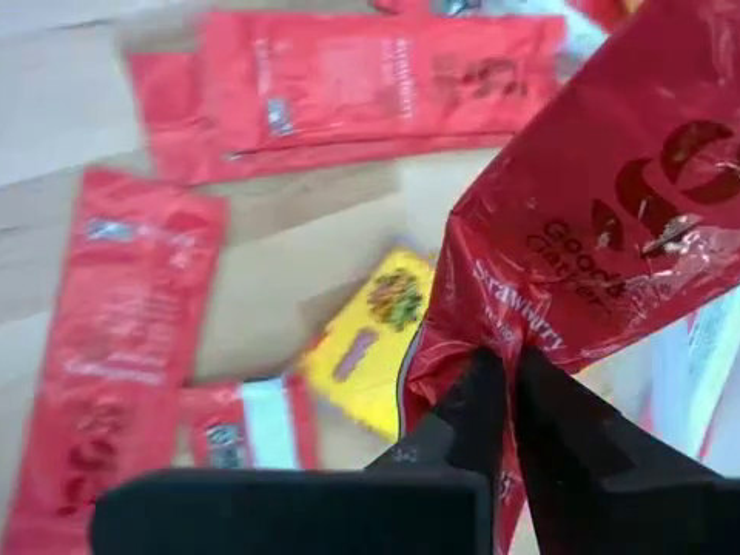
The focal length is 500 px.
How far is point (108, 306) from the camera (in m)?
0.18
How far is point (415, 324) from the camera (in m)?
0.23
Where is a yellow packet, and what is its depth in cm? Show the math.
Pixel: (350, 364)
Edge pixels: (346, 412), (379, 263)
Span in the image = √((379 − 346)² + (412 − 263)²) = 153 px
Real span ≈ 6.7 cm
Depth = focal length × real span ÷ span in the image = 500 × 6.7 ÷ 153 = 21.9 cm
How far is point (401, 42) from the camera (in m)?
0.21
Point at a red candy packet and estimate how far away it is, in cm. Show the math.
Pixel: (319, 79)
Edge pixels: (204, 82), (555, 82)
Span in the image = 555 − 204 = 351 px
Real span ≈ 15.2 cm
Depth = focal length × real span ÷ span in the image = 500 × 15.2 ÷ 351 = 21.7 cm
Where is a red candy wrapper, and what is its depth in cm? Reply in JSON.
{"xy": [148, 228], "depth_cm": 18.7}
